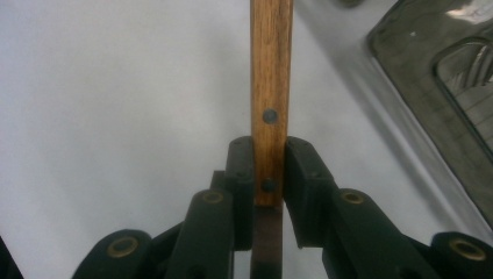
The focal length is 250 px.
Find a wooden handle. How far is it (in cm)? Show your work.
Location: (271, 14)
Edge pixels: (251, 103), (287, 103)
Size in pixels = 287 − 251 = 36 px
True size ≈ 1.1 cm
Distance = focal length × true size ÷ size in pixels = 250 × 1.1 ÷ 36 = 7.6 cm
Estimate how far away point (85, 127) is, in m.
0.151
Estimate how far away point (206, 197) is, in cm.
6.8
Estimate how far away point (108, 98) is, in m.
0.153
